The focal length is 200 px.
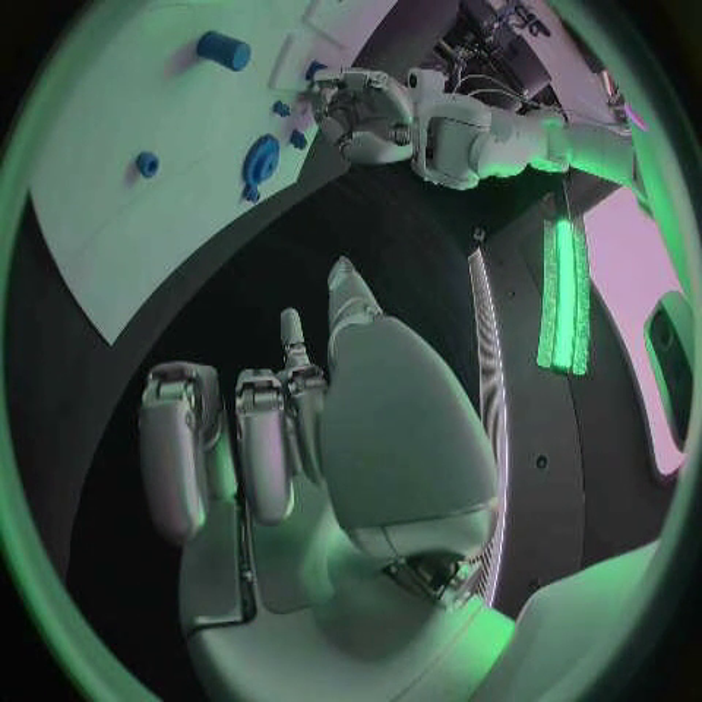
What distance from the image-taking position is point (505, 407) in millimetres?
1236

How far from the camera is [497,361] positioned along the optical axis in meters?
1.463

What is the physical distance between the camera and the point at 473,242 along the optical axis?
2299 mm

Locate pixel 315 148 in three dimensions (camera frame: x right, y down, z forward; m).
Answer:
(-0.063, -0.333, 0.324)

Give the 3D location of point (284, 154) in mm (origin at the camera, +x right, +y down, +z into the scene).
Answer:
(-96, -246, 244)

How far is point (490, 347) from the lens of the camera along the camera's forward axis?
158.3cm

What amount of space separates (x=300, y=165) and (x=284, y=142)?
108 millimetres

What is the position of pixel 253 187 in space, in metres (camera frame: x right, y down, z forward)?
(-0.126, -0.178, 0.219)

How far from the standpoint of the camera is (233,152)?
15.3 cm

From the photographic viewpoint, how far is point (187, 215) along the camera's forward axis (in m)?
0.151

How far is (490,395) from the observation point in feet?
4.491

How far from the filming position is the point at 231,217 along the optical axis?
0.234m

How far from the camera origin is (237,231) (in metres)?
0.293
